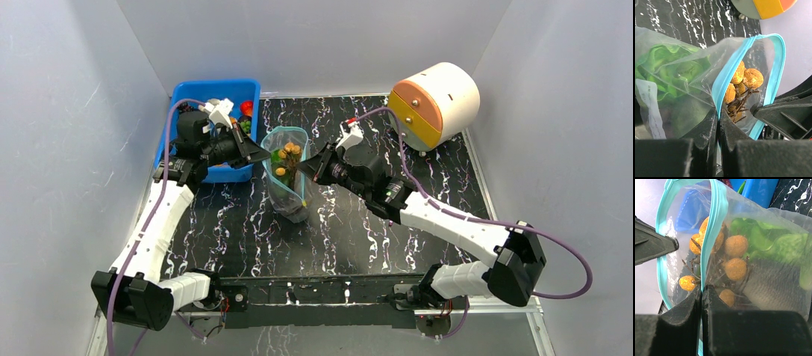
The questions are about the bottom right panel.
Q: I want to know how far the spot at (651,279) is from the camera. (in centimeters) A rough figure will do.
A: Close to 67 centimeters.
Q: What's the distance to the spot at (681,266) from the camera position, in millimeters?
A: 189 millimeters or so.
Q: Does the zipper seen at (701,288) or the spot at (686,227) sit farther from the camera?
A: The spot at (686,227).
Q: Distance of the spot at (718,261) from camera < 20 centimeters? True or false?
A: true
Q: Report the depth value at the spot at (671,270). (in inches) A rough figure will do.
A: Approximately 8 inches.
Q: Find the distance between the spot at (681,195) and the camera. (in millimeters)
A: I'd say 185 millimeters.
